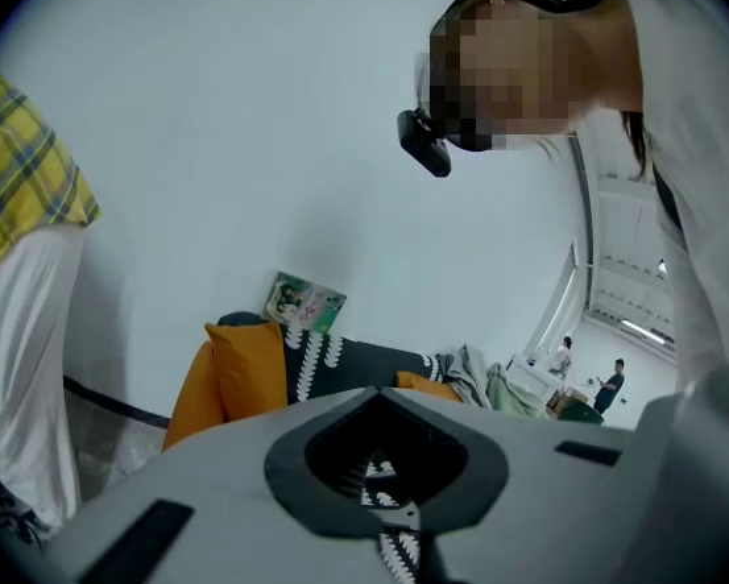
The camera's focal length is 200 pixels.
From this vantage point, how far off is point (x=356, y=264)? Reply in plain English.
It's 0.603 m away.
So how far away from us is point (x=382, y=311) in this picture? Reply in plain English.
Its depth is about 0.701 m.
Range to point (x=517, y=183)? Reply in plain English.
0.811 m.
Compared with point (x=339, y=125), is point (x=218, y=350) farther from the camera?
no
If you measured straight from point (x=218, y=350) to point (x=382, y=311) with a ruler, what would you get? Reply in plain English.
I'd say 0.506 m.
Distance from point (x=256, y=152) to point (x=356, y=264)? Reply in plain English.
About 0.408 m.
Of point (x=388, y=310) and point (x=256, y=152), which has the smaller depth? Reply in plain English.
It looks like point (x=256, y=152) is nearer.
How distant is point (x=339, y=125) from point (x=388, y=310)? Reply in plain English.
Just about 0.602 m.
